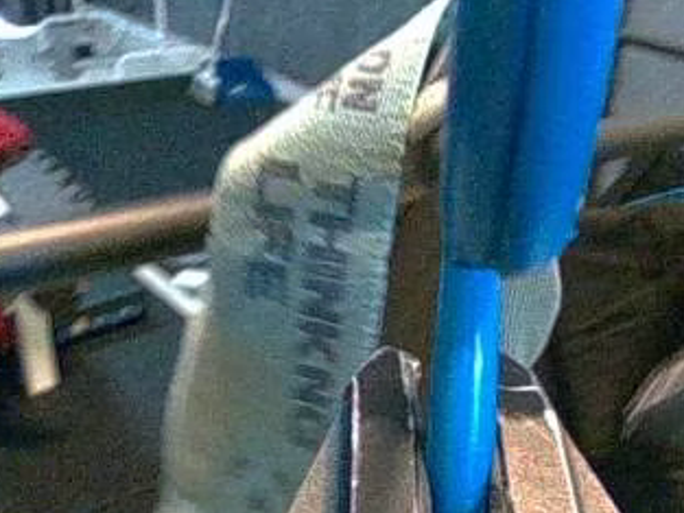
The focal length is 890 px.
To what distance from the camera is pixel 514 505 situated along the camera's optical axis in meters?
0.075

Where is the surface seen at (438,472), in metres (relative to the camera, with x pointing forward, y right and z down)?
(0.078, 0.008, 0.019)

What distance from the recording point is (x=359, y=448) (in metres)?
0.081

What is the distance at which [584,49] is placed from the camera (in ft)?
0.215

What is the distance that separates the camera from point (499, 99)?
68 millimetres

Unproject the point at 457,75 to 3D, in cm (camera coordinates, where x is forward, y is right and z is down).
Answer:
(7.1, 0.9, -1.4)

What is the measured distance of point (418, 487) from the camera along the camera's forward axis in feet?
0.251

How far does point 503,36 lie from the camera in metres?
0.066

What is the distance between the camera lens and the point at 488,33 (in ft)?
0.221

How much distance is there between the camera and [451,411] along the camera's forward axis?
0.078 m

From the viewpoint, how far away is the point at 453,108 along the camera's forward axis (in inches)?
2.83

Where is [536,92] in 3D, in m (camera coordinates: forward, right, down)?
(0.066, 0.015, -0.012)
